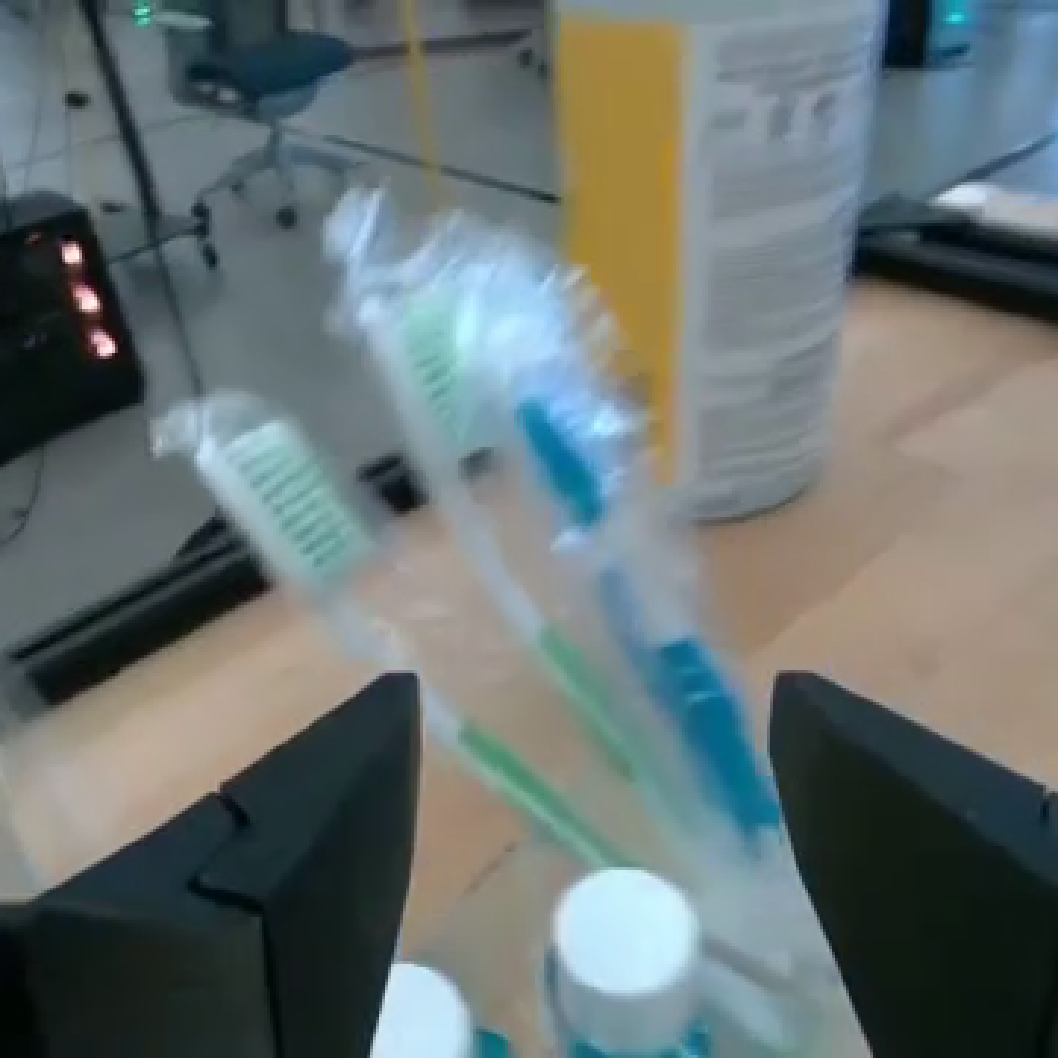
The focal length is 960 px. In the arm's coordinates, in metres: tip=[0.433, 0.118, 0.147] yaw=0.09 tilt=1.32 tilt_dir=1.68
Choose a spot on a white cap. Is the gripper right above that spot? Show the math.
White cap: pixel (630, 941)
Spot straight below the gripper: (593, 981)
Offset right in the image ~ 0.006 m
Offset up in the image ~ 0.007 m
Image right, in the arm's axes = (cos(yaw), sin(yaw)) = (cos(0.09), sin(0.09)) = (0.996, 0.090)
Image up, in the arm's axes = (-sin(yaw), cos(yaw)) = (-0.090, 0.996)
Move = offset right * image right + offset up * image up = 0.006 * (0.996, 0.090) + 0.007 * (-0.090, 0.996) = (0.005, 0.008) m
New position = tip + move = (0.433, 0.118) + (0.005, 0.008) = (0.438, 0.126) m
Length of the move = sqrt(0.005**2 + 0.008**2) = 0.009 m
Lined up (within 0.02 m)? 0.009 < 0.02, so yes
